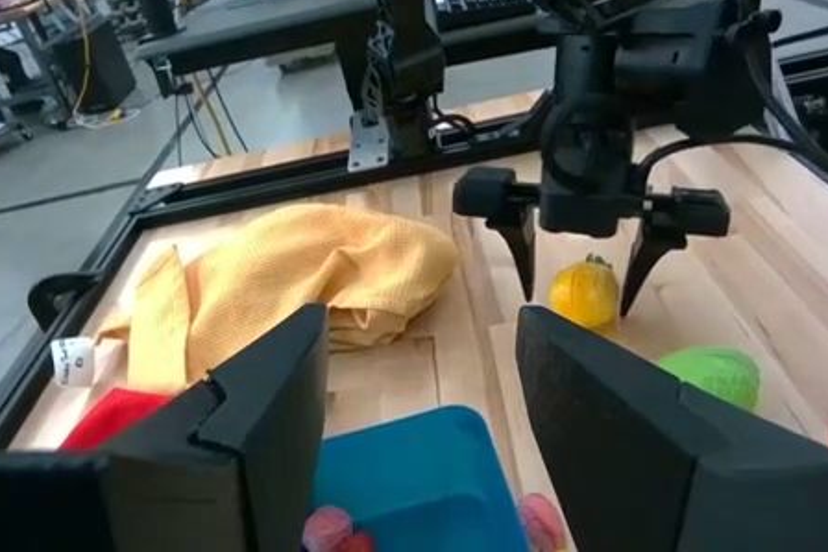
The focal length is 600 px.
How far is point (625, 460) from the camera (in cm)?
7.0
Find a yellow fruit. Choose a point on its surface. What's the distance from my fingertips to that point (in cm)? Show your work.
Where the fingertips would meet: at (424, 331), depth: about 11.0 cm
Yellow fruit: at (583, 288), depth: about 54.6 cm
Forward = object depth - fingertip depth = 54.6 - 11.0 = 43.6 cm
Right of the fingertips: about 18.5 cm
Down from the fingertips: about 3.7 cm
Distance = sqrt(forward^2 + right^2 + down^2) = sqrt(43.6^2 + 18.5^2 + 3.7^2) = 47.5 cm
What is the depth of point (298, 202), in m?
0.93
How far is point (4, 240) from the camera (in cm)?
348.7
